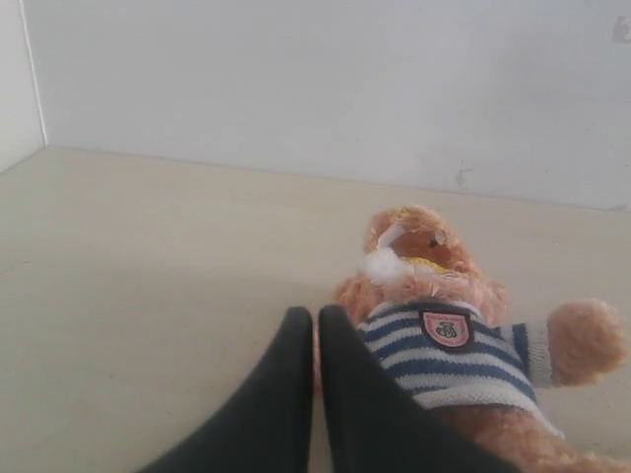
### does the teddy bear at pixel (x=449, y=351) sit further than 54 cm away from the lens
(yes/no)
no

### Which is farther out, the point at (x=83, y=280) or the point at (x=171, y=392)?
The more distant is the point at (x=83, y=280).

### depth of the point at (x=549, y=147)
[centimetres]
56.4 cm or so.

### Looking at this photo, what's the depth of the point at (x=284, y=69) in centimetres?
54.2 cm.

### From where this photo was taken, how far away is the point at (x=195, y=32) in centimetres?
53.0 cm, roughly.

